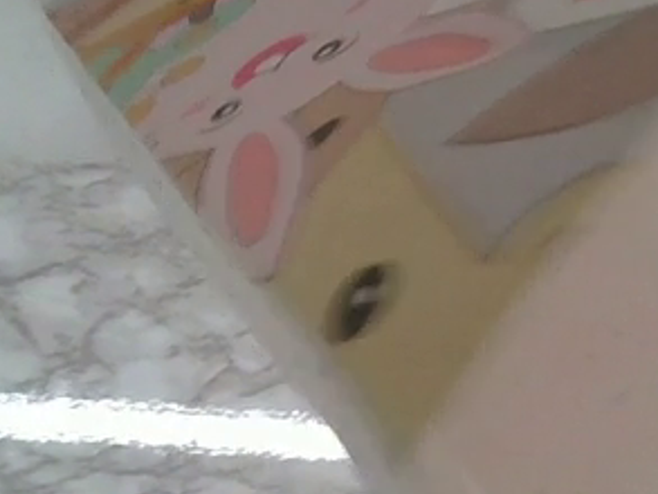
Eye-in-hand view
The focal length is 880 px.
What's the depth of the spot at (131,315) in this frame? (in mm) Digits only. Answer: 316
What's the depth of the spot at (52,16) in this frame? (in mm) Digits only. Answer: 284
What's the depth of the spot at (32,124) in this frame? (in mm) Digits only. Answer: 293
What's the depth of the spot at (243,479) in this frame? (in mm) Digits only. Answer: 346
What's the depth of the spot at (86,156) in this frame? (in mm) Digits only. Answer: 301
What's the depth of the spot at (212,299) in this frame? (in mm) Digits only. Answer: 326
